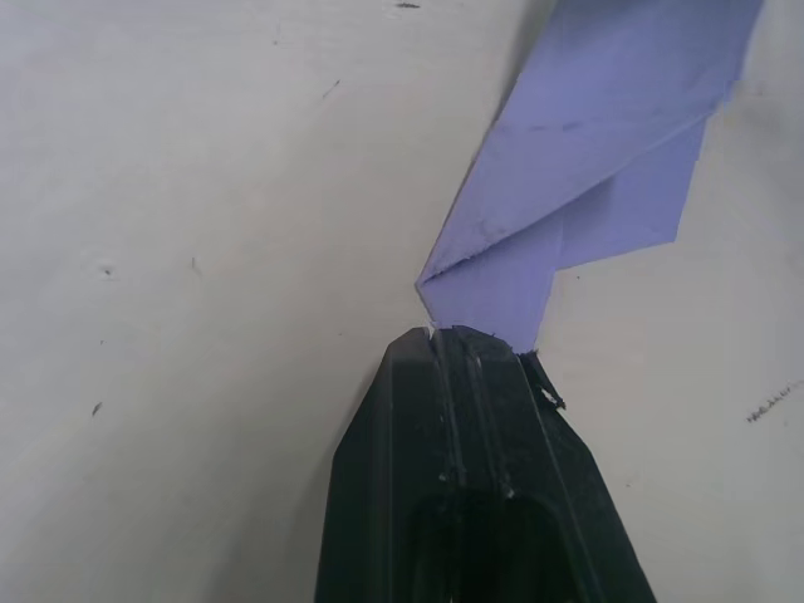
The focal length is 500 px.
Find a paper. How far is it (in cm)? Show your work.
Position in the image: (598, 126)
Edges: (500, 116), (683, 203)
Size in the image = √((683 - 500)² + (203 - 116)²) = 203 px
True size ≈ 5.0 cm
Distance from the camera = focal length · true size / size in the image = 500 · 5.0 / 203 = 12.3 cm
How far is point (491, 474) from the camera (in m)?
0.058
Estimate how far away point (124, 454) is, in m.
0.082
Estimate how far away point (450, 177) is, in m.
0.118
